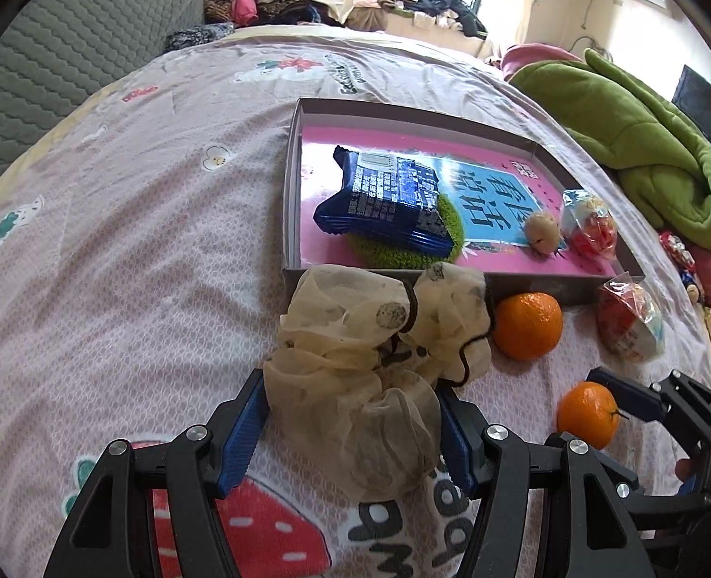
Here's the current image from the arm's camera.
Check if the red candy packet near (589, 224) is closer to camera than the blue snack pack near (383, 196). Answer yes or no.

no

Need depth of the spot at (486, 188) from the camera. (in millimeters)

approximately 234 mm

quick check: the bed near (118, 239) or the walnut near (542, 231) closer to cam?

the bed

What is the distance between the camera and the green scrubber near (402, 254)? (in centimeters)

approximately 14.3 cm

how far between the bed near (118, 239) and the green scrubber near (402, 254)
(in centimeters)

approximately 17.7 cm

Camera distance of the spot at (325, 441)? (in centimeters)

approximately 8.5 cm

